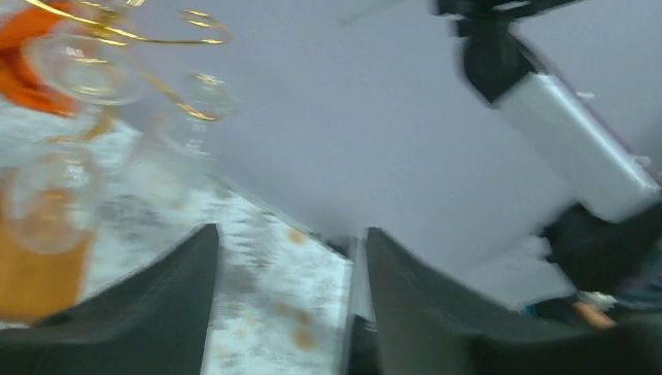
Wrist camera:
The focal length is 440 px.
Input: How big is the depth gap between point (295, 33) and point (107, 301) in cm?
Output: 67.3
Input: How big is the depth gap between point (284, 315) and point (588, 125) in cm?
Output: 24.4
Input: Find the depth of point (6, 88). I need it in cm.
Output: 66.3
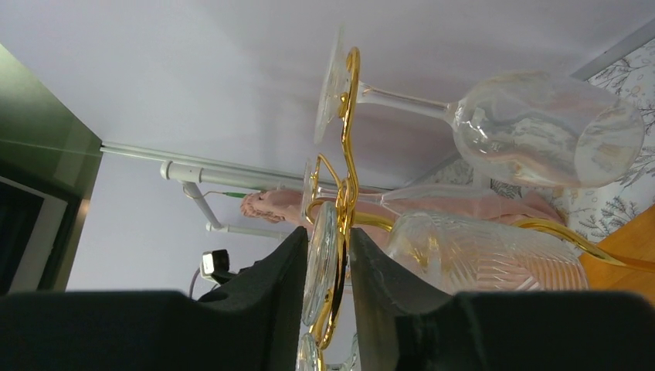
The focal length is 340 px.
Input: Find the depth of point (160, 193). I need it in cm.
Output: 101.3
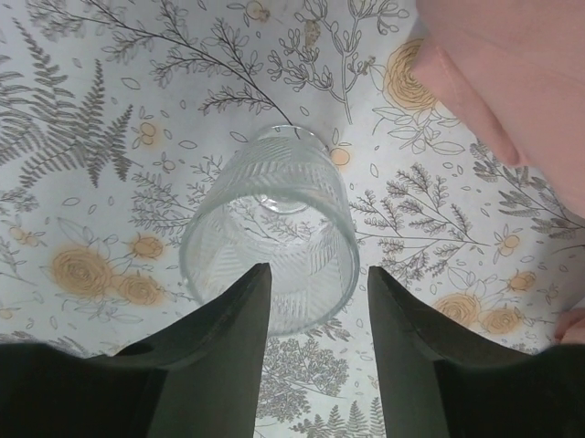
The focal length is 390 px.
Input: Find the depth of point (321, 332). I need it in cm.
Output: 31.1
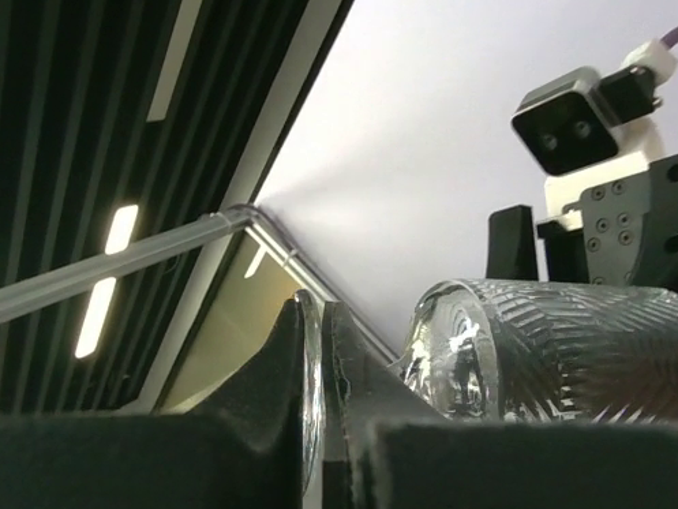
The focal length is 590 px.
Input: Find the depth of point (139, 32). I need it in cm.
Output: 202.6
